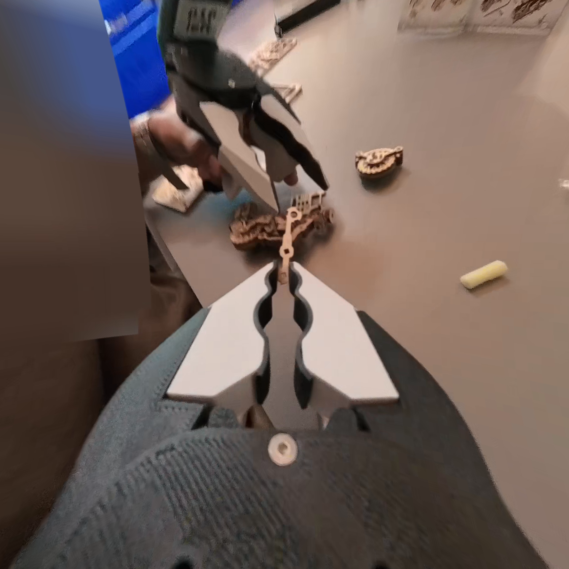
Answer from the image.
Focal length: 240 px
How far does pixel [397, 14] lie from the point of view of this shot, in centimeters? about 37.0 centimeters
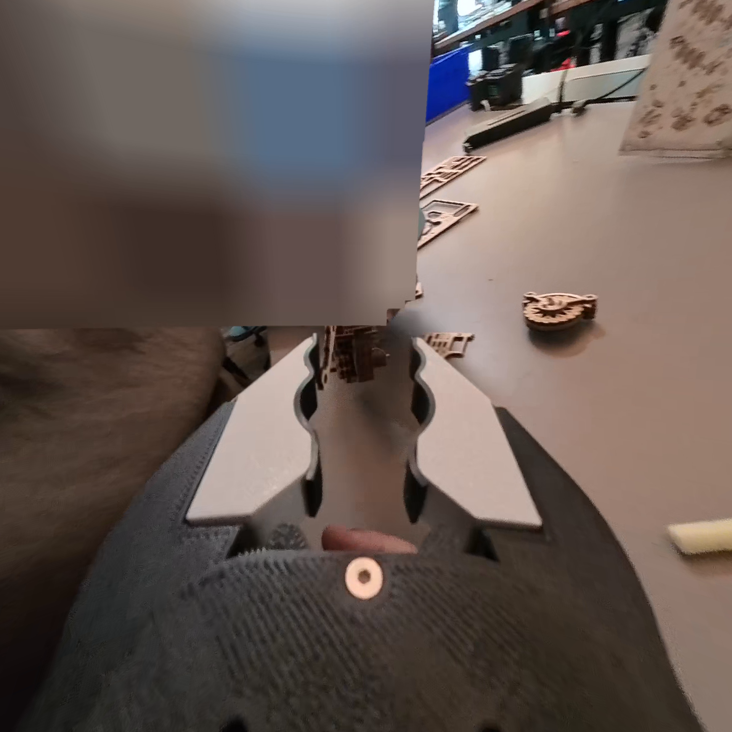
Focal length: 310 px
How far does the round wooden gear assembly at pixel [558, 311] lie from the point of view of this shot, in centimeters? about 20.2 centimeters
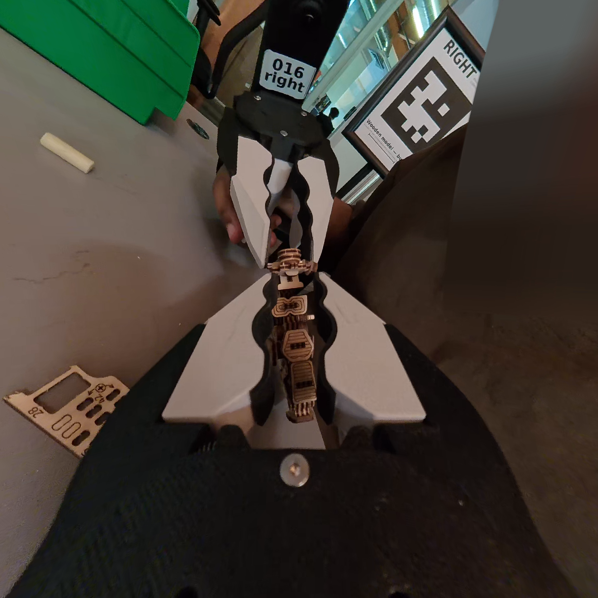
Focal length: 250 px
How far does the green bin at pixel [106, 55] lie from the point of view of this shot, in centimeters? about 21.1 centimeters
